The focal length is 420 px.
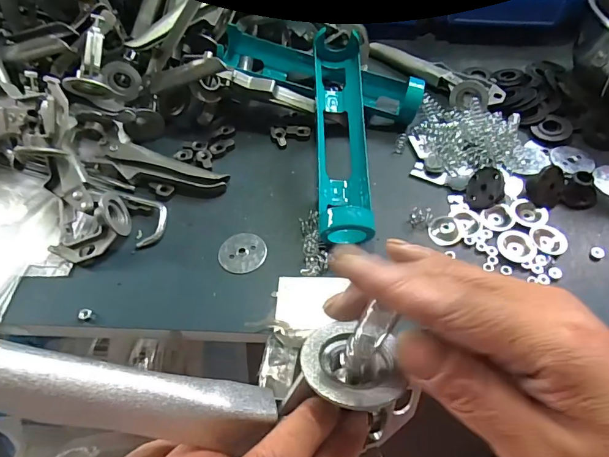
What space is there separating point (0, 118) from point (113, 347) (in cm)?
53.0

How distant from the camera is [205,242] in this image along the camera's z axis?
0.431m

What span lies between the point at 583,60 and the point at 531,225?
0.263 m

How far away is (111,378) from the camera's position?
0.475 ft

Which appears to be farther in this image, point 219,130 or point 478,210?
point 219,130

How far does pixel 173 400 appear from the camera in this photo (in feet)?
0.505

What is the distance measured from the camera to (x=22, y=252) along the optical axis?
1.400ft

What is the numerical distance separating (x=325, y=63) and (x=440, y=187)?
0.670 ft

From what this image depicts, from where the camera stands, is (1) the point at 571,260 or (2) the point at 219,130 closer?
(1) the point at 571,260

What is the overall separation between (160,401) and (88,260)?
12.64 inches

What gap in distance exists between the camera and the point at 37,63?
1.700 feet

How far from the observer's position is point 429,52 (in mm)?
624

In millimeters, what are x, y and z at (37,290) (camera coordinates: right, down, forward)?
(-255, 59, 410)

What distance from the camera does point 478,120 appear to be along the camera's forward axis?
47.8 cm

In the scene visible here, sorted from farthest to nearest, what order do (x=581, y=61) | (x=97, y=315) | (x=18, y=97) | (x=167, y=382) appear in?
1. (x=581, y=61)
2. (x=18, y=97)
3. (x=97, y=315)
4. (x=167, y=382)

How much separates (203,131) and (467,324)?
1.539ft

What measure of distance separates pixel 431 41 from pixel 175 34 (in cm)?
38.1

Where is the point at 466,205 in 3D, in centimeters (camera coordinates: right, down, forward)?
(17.3, -2.5, 43.8)

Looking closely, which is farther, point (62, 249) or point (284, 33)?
point (284, 33)

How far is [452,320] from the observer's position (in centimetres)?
12.4

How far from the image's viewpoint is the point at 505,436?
0.405 ft

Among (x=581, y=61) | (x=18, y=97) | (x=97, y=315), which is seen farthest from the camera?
(x=581, y=61)

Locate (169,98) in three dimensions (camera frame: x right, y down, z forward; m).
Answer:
(-0.169, -0.163, 0.533)
